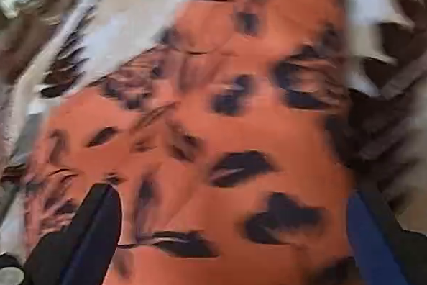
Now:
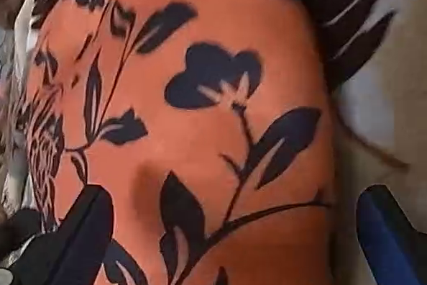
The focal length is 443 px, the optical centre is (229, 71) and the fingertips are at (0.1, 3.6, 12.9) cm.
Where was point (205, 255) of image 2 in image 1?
out of view
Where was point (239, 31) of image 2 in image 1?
[314, 192]
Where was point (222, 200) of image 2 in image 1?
out of view
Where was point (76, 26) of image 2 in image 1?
[100, 117]
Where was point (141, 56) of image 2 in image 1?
[216, 188]
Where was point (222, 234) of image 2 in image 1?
out of view
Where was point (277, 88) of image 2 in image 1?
[333, 233]
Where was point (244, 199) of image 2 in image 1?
out of view
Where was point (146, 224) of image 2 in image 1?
out of view
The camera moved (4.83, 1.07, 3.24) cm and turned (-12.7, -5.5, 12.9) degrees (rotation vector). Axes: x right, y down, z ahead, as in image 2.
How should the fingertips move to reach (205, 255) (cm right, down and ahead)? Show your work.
Same point in image 1: out of view, so can't triangulate
Depth ≈ 11.4 cm
Right of the camera ≈ -0.7 cm
Down from the camera ≈ 5.0 cm
From the fingertips = (right, down, depth) − fingertips = (-0.7, 5.0, 11.4) − (0.1, 3.6, 12.9) = (-0.8, 1.4, -1.5) cm
Would the fingertips close on that exact spot? yes
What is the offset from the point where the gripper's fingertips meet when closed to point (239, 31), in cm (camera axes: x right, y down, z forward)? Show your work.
Same point in image 1: (314, 192)
Lens distortion: small
Without the rotation = (314, 192) rotated by (12.7, 5.5, -12.9) degrees = (370, 67)
Parallax in x = 370 − 239 = 131 px
Pixels from centre = 370 − 229 = 141 px
Depth = (focal length × move right − pixels from centre × move ahead) ÷ parallax = (443 × 4.83 − 141 × 3.24) ÷ 131 = (2139.69 − 456.84) ÷ 131 = 1682.85 ÷ 131 = 12.8 cm
Right of the camera = (x − centre x) × depth ÷ focal length = (239 − 229) × 12.8 ÷ 443 = 0.3 cm
Down from the camera = (y − centre y) × depth ÷ focal length = (31 − 71) × 12.8 ÷ 443 = -1.2 cm
From the fingertips = (right, down, depth) − fingertips = (0.3, -1.2, 12.8) − (0.1, 3.6, 12.9) = (0.2, -4.8, -0.1) cm
Would the fingertips close on that exact spot? no
